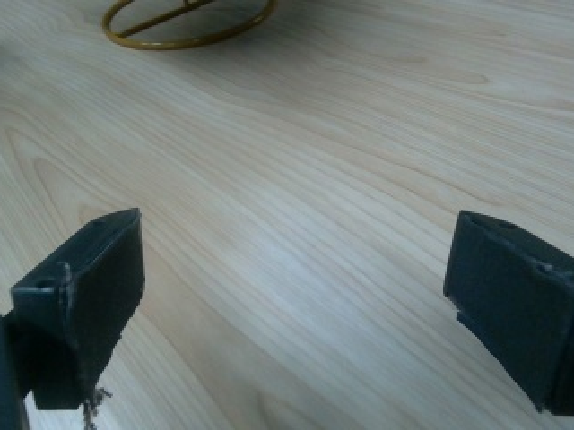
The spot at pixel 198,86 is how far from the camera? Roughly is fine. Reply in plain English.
0.26 meters or so.

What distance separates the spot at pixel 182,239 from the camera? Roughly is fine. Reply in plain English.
Depth: 0.17 meters.

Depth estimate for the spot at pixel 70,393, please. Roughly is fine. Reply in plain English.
The depth is 0.06 meters.

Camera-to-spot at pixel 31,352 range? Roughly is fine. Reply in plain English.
The camera is 0.06 meters from the spot at pixel 31,352.

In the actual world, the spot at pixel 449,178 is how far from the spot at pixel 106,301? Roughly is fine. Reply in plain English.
Best guess: 0.17 meters.

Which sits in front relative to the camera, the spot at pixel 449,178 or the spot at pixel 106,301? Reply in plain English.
The spot at pixel 106,301 is closest.

